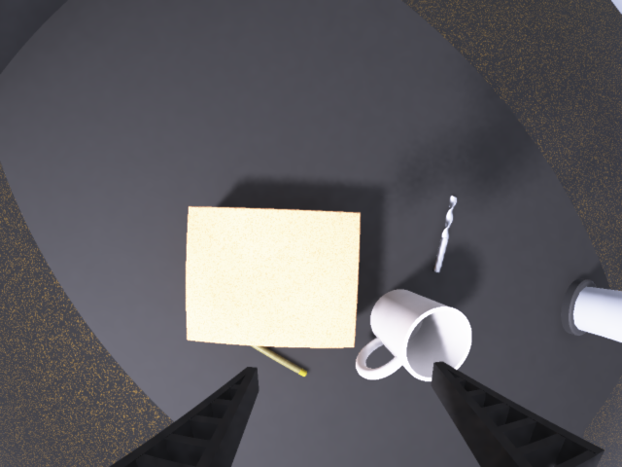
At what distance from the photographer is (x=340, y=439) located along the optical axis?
322mm

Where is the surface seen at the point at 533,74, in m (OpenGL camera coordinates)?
(1.298, 0.929, -1.285)

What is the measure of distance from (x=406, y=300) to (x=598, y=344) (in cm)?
45.9

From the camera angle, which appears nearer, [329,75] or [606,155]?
[329,75]

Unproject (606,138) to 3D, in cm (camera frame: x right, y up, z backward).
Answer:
(203.3, 65.1, -132.2)

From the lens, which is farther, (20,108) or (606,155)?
(606,155)

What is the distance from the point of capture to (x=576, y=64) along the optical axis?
1.329 m

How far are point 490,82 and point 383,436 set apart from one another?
5.336ft

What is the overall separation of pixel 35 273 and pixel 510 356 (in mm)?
1814

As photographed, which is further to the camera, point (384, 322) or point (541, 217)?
point (541, 217)

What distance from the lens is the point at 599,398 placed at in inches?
13.92

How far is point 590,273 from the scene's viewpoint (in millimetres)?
355

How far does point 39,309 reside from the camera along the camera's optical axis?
42.34 inches

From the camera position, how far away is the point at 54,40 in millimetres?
311

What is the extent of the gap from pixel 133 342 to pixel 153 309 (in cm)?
5.4

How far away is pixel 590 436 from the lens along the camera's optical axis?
1.259 meters

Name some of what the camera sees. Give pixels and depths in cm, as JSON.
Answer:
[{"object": "mug", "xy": [424, 341], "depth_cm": 30.2}, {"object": "box", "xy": [272, 276], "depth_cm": 25.3}, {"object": "pen", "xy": [281, 360], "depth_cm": 31.4}]

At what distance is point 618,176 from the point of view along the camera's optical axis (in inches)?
51.97
